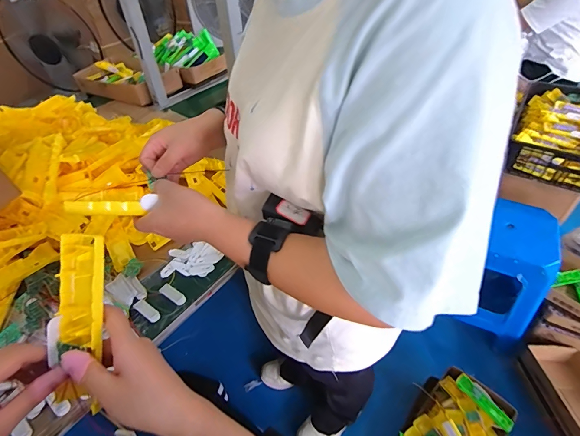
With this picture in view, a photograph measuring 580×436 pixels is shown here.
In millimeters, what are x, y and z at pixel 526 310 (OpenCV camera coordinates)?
(835, 326, 1171)

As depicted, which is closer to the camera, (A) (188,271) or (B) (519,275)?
(A) (188,271)

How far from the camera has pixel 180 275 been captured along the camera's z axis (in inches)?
26.84

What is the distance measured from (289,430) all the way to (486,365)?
82.1 centimetres

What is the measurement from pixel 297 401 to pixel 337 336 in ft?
2.767

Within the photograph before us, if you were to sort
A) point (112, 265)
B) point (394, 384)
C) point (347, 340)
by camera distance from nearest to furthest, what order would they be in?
point (347, 340) → point (112, 265) → point (394, 384)

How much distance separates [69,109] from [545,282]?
5.247ft

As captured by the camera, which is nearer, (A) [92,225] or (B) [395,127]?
(B) [395,127]

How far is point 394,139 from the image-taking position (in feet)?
0.767

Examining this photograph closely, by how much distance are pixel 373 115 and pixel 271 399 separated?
1233 millimetres

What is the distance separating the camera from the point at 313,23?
28.4 centimetres

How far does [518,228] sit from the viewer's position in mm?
1144

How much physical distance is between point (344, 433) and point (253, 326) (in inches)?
19.21

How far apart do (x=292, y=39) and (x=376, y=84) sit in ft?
0.380

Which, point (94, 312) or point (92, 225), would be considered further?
point (92, 225)

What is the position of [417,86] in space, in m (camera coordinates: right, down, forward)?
(0.084, -0.086, 0.217)

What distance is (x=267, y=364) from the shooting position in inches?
50.34

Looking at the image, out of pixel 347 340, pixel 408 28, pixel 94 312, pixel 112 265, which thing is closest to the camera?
pixel 408 28

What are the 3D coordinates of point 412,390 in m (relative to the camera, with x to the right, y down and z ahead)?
(0.424, 0.597, 1.147)

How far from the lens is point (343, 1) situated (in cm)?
26.0

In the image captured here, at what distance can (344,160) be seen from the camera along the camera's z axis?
0.268m

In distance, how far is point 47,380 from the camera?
295 mm

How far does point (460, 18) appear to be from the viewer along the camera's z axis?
7.95 inches
